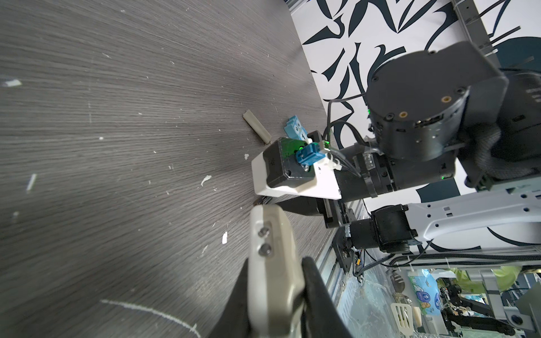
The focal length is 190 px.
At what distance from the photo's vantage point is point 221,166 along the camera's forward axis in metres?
0.222

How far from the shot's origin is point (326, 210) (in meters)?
0.194

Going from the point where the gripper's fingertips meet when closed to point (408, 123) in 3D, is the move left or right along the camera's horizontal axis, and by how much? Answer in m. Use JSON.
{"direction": "right", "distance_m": 0.079}

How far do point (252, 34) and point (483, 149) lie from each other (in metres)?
0.406

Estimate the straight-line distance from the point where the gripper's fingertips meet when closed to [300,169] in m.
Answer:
0.074

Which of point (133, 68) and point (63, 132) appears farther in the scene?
point (133, 68)

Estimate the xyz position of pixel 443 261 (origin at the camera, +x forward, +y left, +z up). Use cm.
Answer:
(61.6, -54.0, -30.5)

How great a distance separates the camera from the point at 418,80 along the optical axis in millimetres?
117

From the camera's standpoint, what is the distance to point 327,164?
7.08 inches

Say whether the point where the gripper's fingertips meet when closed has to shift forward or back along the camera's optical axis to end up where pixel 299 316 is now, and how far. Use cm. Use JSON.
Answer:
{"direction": "back", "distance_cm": 3.2}

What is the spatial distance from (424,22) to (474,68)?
0.693 metres

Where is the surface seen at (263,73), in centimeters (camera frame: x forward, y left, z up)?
(38.6, 2.7, 16.8)

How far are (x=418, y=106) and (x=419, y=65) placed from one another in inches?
1.16

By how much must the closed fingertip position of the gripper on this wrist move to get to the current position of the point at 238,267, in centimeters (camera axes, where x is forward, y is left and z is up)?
(10.6, 4.0, -5.4)

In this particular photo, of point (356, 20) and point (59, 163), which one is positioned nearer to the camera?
point (59, 163)

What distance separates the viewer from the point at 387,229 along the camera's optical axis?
0.397 meters

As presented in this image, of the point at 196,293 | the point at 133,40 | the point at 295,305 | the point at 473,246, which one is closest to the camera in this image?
the point at 295,305

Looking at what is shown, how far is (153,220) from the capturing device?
5.89 inches

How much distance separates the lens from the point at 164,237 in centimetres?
15.2

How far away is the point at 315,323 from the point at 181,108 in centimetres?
21.0

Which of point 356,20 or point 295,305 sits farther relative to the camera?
point 356,20

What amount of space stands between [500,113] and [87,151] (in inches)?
10.84

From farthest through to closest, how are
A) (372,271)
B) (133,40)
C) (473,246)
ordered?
(473,246), (372,271), (133,40)

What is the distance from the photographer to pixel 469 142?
0.489 feet

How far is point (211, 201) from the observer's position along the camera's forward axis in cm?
19.7

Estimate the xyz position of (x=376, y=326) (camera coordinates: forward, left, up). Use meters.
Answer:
(0.448, -0.233, -0.365)

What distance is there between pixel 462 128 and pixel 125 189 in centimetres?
25.0
